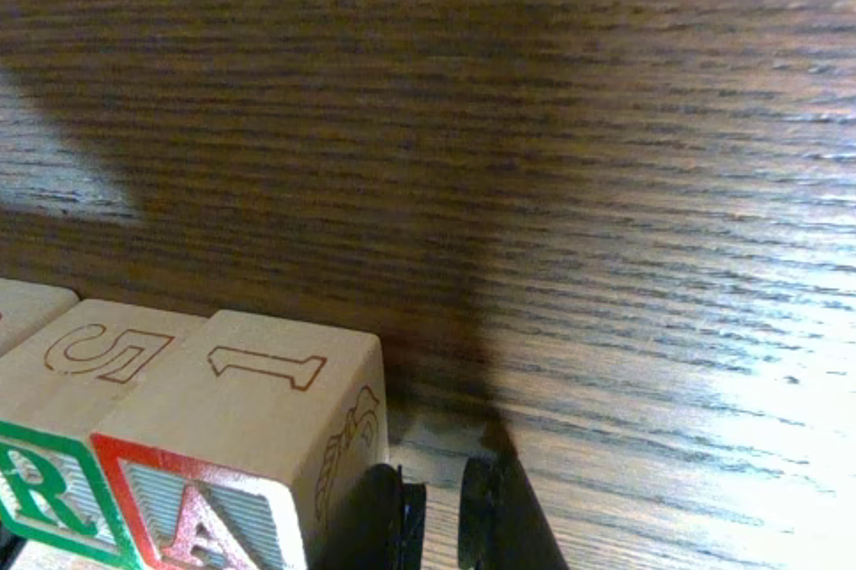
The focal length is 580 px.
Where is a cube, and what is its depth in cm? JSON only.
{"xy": [237, 445], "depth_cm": 7.2}
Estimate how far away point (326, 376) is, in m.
0.08
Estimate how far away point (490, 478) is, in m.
0.08
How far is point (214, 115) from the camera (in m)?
0.08
